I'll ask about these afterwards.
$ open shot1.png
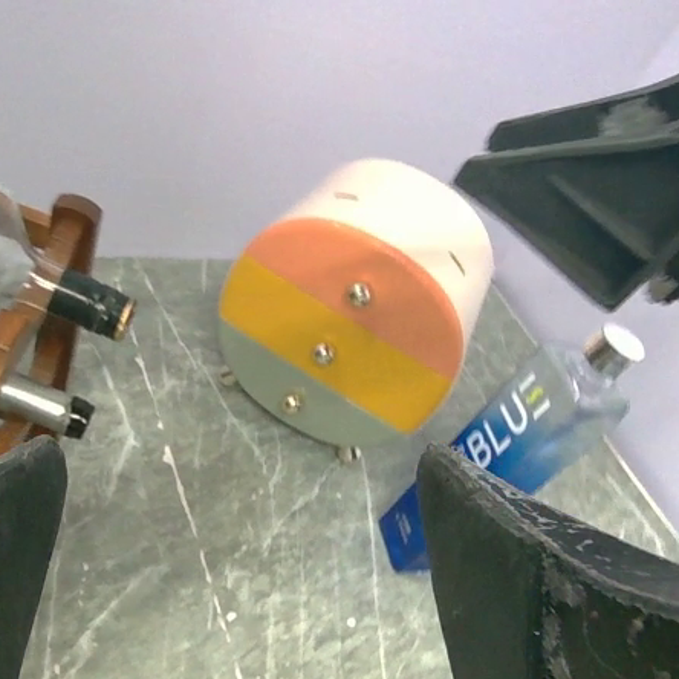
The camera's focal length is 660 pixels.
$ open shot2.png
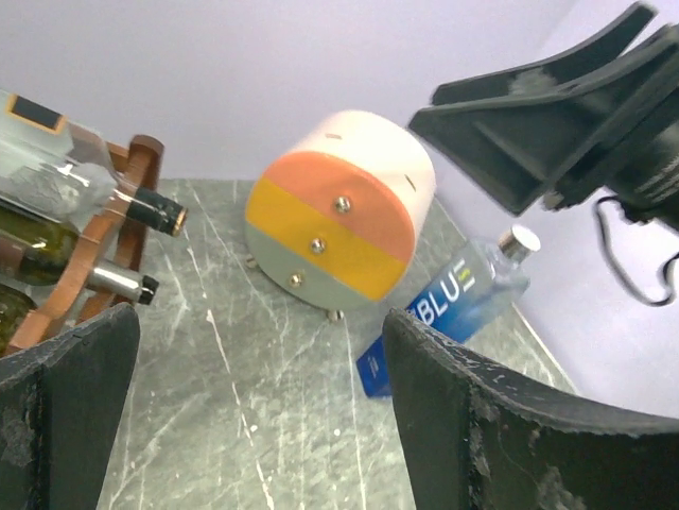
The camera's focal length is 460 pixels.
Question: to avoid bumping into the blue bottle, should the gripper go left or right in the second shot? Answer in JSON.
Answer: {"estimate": "left"}

